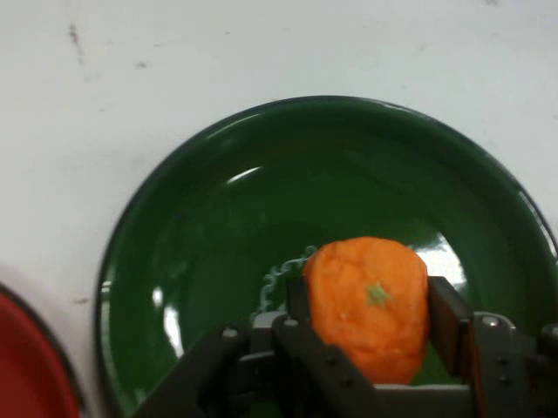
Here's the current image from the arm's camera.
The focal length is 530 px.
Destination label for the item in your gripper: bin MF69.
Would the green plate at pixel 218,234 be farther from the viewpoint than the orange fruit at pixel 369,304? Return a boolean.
true
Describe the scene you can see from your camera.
Your black gripper is holding a round orange object with a small greenish spot over a dark green plate. The plate sits on a whitish surface with a few dark marks. Part of a red, dark-rimmed object shows at the lower left edge.
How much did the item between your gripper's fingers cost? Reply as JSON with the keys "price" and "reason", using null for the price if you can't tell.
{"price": null, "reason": "The photo doesn't show what the item cost."}
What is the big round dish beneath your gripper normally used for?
Serving or holding food.
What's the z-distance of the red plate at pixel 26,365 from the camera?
25.9 cm or so.
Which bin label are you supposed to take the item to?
The item should go to bin MF69.
